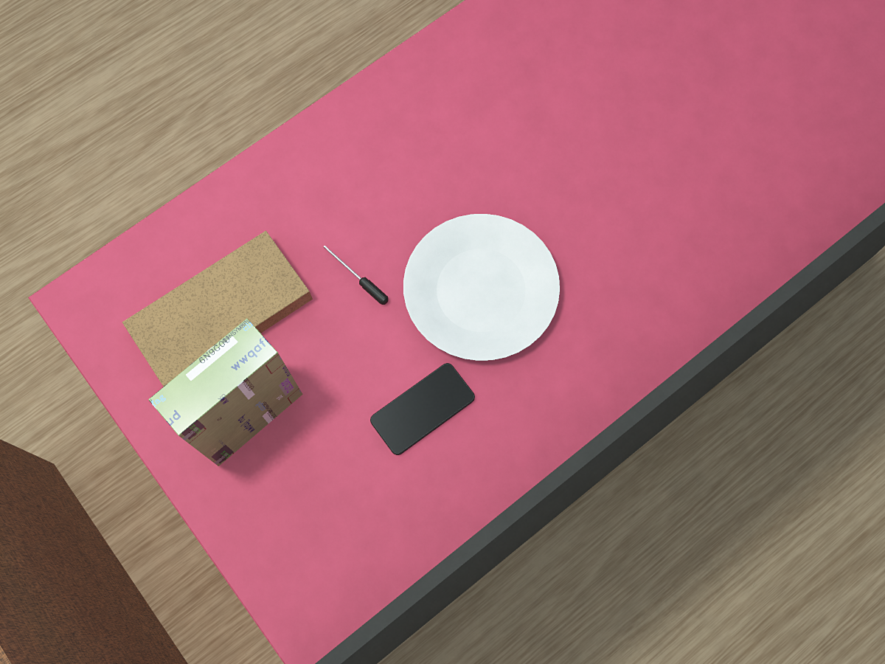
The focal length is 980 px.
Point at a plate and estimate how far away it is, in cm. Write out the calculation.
Pixel: (481, 287)
Edge pixels: (403, 287), (559, 287)
Size in pixels = 559 - 403 = 156 px
Real size ≈ 23.9 cm
Depth = focal length × real size / size in pixels = 980 × 23.9 / 156 = 150.1 cm
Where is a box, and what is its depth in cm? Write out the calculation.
Pixel: (228, 394)
Edge pixels: (179, 436), (277, 353)
Size in pixels = √((277 - 179)² + (436 - 353)²) = 128 px
Real size ≈ 16.2 cm
Depth = focal length × real size / size in pixels = 980 × 16.2 / 128 = 124.0 cm
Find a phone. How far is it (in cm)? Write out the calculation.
Pixel: (422, 409)
Edge pixels: (382, 437), (462, 379)
Size in pixels = √((462 - 382)² + (437 - 379)²) = 99 px
Real size ≈ 14.9 cm
Depth = focal length × real size / size in pixels = 980 × 14.9 / 99 = 147.5 cm
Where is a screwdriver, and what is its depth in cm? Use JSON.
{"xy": [365, 283], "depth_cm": 151.6}
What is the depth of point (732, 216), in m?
1.56
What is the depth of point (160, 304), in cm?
148.6
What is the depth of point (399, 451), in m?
1.44
